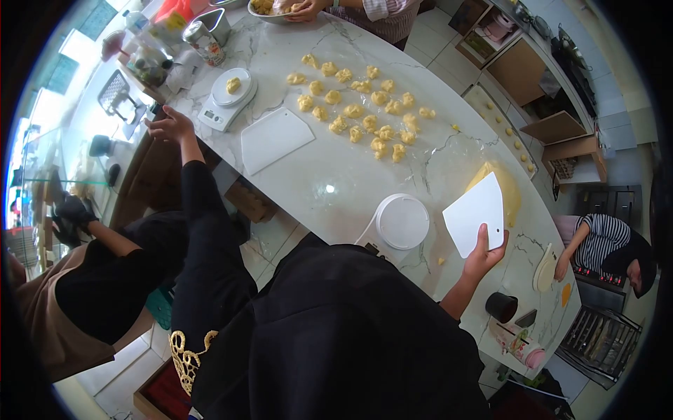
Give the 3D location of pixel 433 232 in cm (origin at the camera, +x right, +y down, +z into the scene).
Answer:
(25.8, 4.9, 53.2)

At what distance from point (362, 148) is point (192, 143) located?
16.08 inches

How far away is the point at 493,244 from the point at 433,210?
232 millimetres

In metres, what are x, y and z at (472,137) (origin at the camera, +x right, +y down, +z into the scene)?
(0.403, -0.228, 0.522)

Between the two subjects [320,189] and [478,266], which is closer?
[478,266]

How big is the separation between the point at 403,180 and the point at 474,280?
30.2cm

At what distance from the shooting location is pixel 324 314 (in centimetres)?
13.9

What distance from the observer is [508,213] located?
47.9 centimetres

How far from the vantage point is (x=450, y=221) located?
1.426 feet

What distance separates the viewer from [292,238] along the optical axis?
1.367 metres

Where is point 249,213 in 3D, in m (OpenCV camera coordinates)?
(-0.474, -0.006, 1.119)

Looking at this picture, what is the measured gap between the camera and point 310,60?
49.5 cm

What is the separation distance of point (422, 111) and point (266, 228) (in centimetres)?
116.6

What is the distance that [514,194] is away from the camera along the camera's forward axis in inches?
19.16

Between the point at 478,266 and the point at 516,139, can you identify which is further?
the point at 516,139

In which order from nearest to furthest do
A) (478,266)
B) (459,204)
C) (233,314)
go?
(233,314) → (478,266) → (459,204)

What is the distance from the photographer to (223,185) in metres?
1.076

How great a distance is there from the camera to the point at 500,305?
508 mm

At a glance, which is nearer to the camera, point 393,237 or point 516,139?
point 393,237

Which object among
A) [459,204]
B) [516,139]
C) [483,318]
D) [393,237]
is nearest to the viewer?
[459,204]

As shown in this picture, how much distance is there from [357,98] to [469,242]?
0.437m

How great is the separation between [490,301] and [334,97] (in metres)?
0.788

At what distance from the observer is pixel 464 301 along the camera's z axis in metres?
0.336
